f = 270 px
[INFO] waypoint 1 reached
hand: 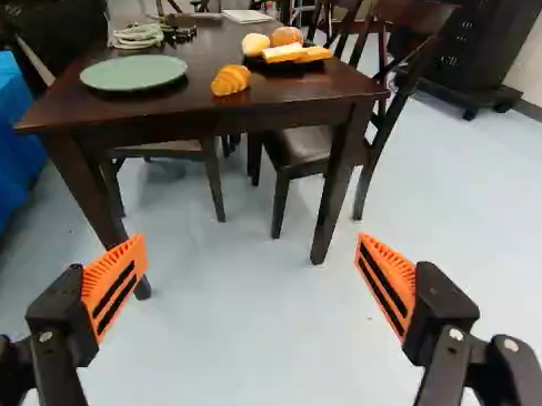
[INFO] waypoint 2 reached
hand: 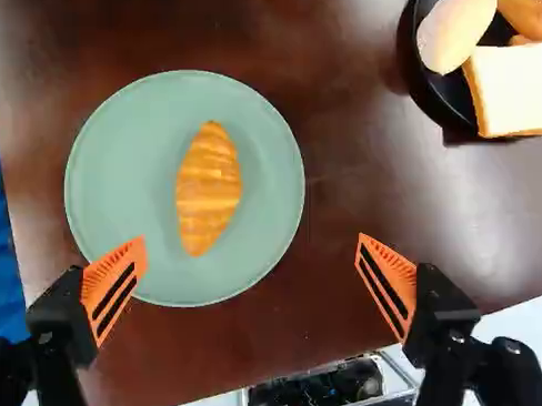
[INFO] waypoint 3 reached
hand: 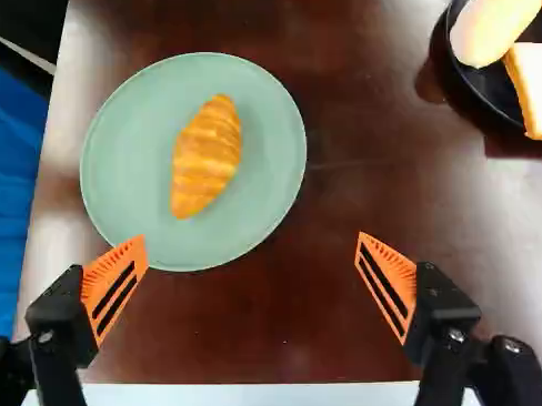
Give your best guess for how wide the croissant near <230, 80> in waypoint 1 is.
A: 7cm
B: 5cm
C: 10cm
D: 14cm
A
